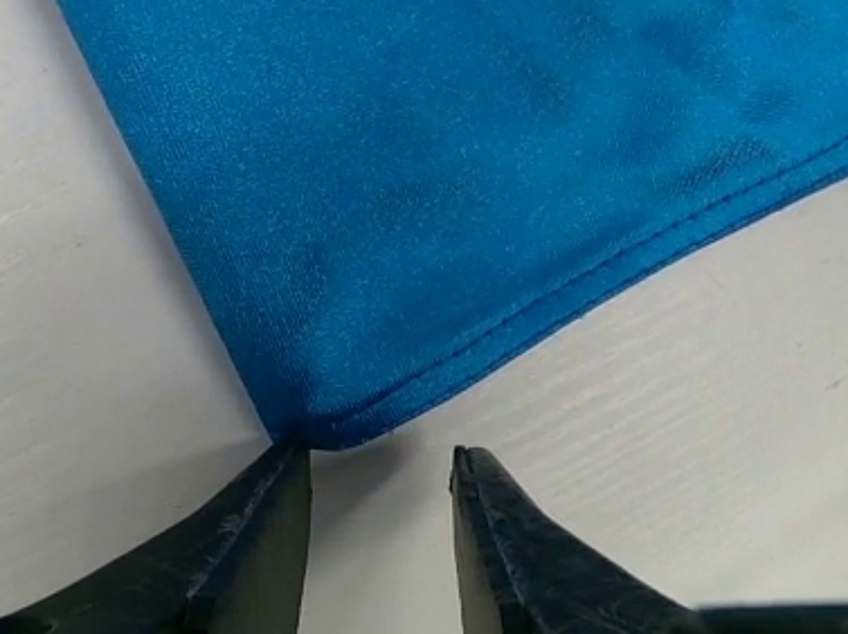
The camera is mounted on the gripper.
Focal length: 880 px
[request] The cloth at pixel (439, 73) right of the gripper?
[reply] yes
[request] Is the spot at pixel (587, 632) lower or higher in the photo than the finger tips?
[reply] lower
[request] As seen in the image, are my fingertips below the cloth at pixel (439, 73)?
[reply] yes
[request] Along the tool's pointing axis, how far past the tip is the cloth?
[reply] about 4.4 cm
